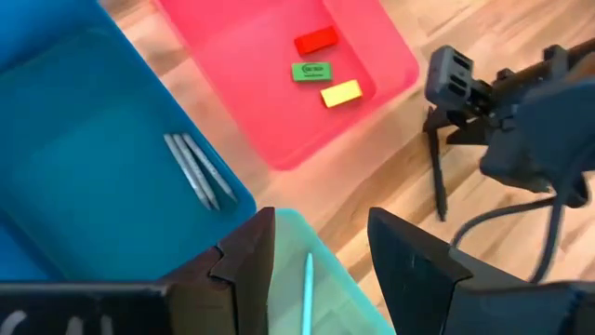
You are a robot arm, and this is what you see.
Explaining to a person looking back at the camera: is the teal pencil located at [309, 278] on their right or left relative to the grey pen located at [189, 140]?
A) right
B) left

B

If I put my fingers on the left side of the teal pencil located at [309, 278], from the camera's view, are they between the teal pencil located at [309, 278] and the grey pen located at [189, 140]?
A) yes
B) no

A

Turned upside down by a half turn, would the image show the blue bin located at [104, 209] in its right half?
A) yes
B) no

A

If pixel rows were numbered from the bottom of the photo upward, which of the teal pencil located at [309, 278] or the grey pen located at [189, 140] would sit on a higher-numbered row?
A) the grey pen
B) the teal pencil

A

